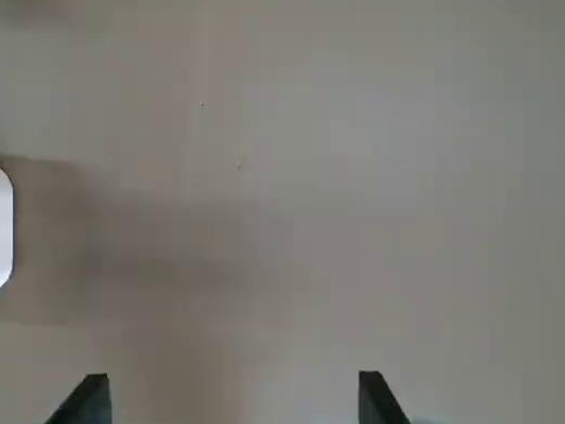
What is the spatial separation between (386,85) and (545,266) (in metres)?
0.352

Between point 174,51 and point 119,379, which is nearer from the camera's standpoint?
point 174,51

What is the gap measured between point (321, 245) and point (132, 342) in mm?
329

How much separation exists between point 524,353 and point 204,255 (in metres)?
0.505

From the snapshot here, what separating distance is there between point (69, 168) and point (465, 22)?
0.591 m

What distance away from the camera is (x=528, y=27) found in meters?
0.591

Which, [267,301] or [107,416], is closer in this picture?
[107,416]

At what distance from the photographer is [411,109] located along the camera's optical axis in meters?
0.601

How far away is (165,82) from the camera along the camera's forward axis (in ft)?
1.945

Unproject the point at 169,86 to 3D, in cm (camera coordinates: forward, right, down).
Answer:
(59.4, -15.9, -17.6)

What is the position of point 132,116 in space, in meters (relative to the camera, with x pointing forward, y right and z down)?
(0.598, -0.214, -0.136)

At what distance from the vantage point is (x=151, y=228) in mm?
618

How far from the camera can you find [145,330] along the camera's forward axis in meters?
0.637

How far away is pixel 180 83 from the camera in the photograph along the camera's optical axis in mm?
593

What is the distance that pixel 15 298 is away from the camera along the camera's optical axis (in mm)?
628

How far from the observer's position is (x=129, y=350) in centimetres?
64.1

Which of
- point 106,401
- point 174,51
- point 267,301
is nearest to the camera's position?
point 106,401

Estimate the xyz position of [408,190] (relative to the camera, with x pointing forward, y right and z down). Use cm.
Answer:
(61.5, 17.9, -3.0)

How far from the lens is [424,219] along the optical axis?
620 millimetres

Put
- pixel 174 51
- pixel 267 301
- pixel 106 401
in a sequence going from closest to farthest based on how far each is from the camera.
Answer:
pixel 106 401 → pixel 174 51 → pixel 267 301

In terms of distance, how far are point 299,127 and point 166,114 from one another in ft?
0.623

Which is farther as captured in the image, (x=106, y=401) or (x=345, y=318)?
(x=345, y=318)

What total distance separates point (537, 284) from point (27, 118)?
783mm
